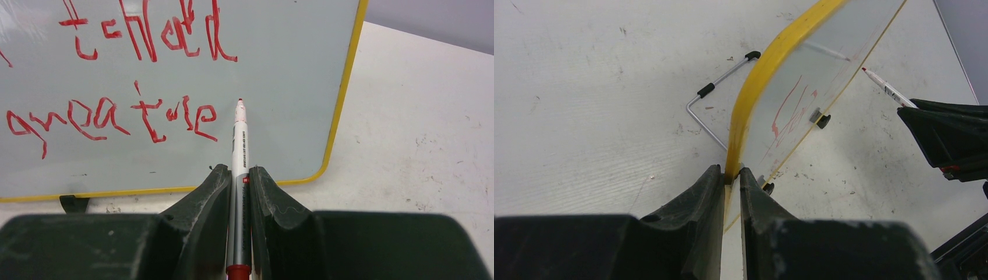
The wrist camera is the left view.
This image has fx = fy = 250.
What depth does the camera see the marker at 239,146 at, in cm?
15.3 centimetres
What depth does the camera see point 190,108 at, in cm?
20.9 centimetres
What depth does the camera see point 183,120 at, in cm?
21.5 centimetres
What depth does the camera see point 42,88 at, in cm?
18.8 centimetres
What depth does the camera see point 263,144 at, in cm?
23.8 centimetres
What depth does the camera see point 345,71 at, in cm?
20.2 centimetres
